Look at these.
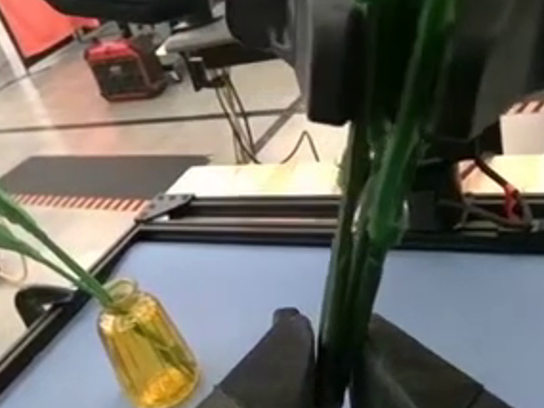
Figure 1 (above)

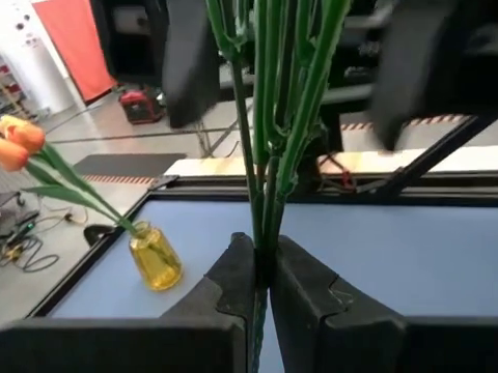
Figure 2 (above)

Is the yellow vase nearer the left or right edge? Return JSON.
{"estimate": "left"}
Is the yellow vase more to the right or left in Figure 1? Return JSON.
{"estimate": "left"}
